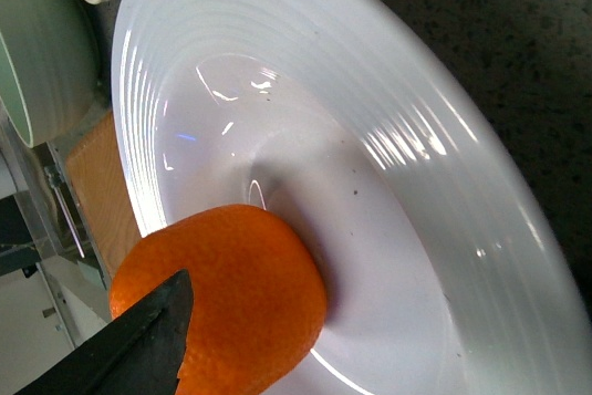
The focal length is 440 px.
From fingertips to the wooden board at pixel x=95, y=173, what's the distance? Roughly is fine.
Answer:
16 in
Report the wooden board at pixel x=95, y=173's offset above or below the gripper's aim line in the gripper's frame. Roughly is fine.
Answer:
5 in down
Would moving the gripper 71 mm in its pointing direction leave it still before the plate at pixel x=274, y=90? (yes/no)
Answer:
no
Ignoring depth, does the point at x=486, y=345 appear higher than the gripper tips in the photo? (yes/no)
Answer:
no
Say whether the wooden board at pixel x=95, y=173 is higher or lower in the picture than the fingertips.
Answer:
higher
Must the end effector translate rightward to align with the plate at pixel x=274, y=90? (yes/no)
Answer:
no
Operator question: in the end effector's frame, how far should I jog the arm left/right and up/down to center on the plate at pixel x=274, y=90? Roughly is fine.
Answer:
1 in left, 1 in up
